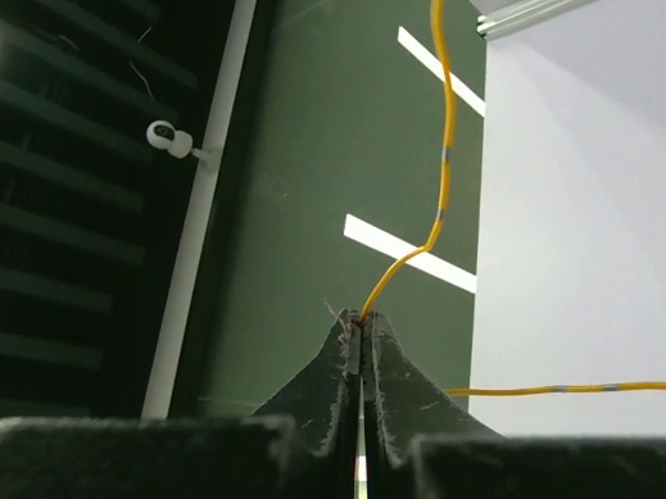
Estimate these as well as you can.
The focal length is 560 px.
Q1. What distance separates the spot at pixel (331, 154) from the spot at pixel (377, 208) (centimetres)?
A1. 25 centimetres

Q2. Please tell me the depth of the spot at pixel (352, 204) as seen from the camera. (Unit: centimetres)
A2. 124 centimetres

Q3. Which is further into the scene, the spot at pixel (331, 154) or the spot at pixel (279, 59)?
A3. The spot at pixel (279, 59)

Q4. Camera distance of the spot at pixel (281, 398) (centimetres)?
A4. 9 centimetres

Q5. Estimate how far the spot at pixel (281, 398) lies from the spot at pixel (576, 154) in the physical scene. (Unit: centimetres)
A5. 77 centimetres

